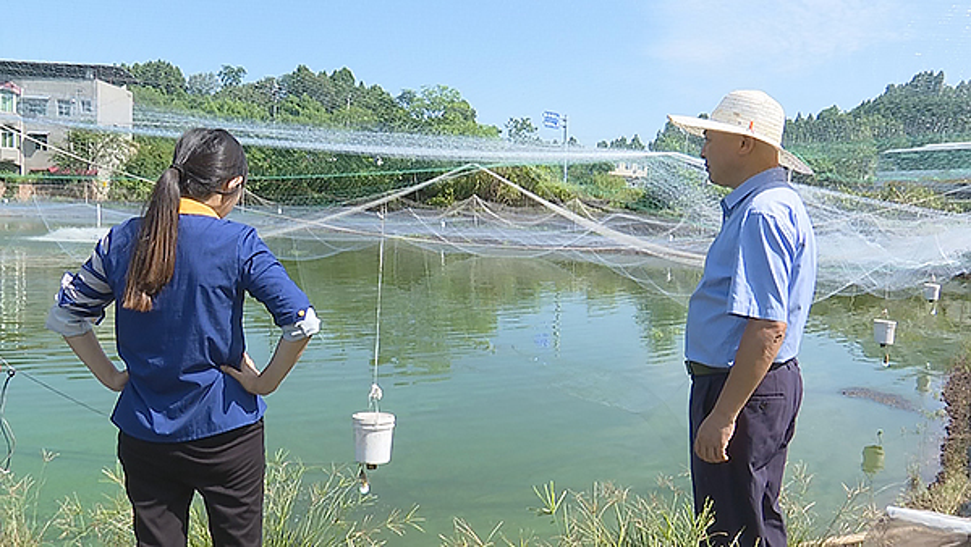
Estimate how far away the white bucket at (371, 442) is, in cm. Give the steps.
Edges: (373, 411), (373, 466)
Actual span ~ 21.8 cm
Span in the image = 466 - 411 = 55 px
Focal length ~ 780 px
Distance from the camera = focal length * actual span / span in the image = 780 * 21.8 / 55 = 309.2 cm
